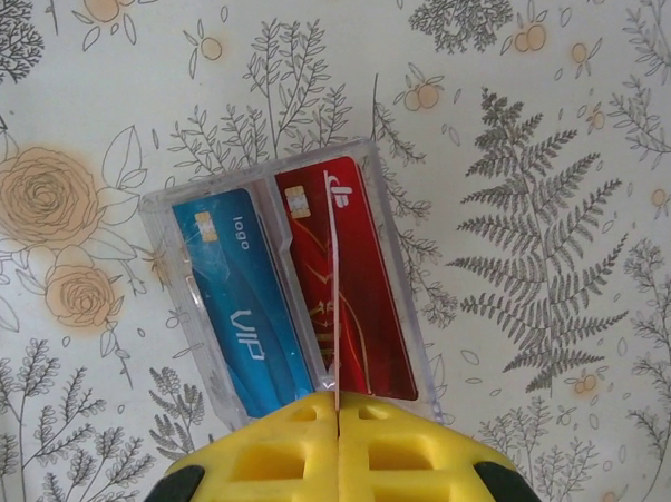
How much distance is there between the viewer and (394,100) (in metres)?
0.191

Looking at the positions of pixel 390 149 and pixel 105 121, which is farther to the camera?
pixel 390 149

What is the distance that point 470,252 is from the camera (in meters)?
0.211

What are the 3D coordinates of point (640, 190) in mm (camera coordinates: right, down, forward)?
(159, -31, 226)

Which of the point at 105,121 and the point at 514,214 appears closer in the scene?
the point at 105,121

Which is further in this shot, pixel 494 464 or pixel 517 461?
pixel 517 461

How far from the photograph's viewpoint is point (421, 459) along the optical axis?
7.1cm

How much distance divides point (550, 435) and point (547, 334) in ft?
0.197

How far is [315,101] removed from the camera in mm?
184

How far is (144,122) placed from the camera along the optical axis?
172mm

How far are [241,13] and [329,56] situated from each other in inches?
1.53

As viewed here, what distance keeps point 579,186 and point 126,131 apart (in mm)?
211

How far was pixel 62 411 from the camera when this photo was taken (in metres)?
0.184

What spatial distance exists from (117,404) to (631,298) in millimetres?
264

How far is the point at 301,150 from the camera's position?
7.36 inches

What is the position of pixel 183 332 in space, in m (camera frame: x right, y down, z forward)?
(-0.066, 0.035, 0.189)

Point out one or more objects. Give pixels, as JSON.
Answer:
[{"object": "red card", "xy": [368, 304]}, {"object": "blue card", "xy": [234, 304]}, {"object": "thin credit card", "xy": [332, 271]}, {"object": "box", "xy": [251, 173]}]

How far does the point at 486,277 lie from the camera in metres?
0.215
